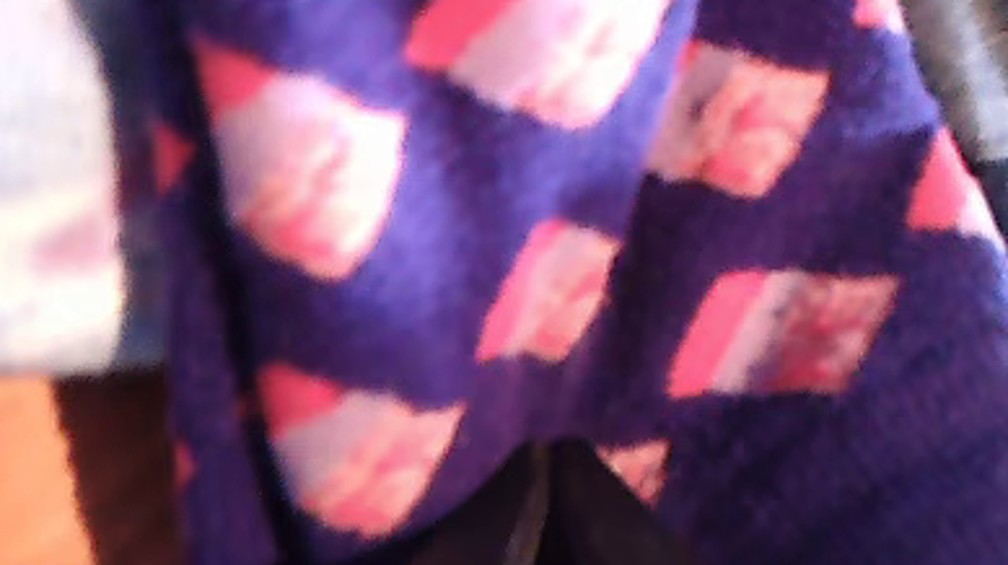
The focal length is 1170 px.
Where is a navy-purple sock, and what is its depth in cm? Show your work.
Position in the image: (522, 107)
Opposite edges: (163, 189), (904, 39)
Size in the image = sqrt((904 - 163)^2 + (189 - 39)^2) = 756 px
Real size ≈ 7.6 cm
Depth = focal length * real size / size in the image = 1170 * 7.6 / 756 = 11.8 cm
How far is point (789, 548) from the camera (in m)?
0.120
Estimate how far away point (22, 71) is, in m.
0.102
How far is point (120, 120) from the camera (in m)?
0.108
